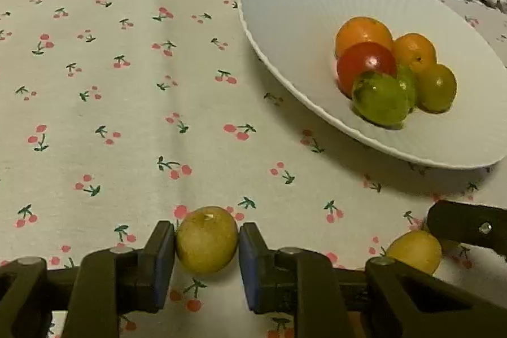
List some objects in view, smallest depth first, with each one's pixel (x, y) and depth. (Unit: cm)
- green cherry tomato: [379, 98], 21.5 cm
- red cherry tomato: [359, 58], 23.9 cm
- green cherry tomato: [405, 76], 25.0 cm

